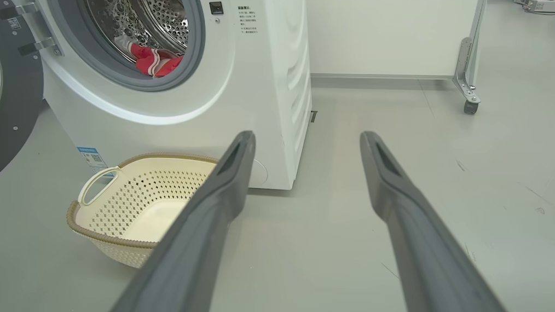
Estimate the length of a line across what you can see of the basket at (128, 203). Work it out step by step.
Actual size ≈ 23.6 cm
Edge pixels: (97, 246), (165, 154)
Size in pixels = √((165 - 97)² + (246 - 154)²) = 114 px
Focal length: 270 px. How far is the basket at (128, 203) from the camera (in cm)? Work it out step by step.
Depth = focal length · actual size / size in pixels = 270 · 23.6 / 114 = 55.9 cm
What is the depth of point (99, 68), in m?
0.578
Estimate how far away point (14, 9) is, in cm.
48.0
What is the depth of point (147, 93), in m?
0.597
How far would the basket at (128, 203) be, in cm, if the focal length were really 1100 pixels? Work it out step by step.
Depth = focal length · actual size / size in pixels = 1100 · 23.6 / 114 = 227.7 cm
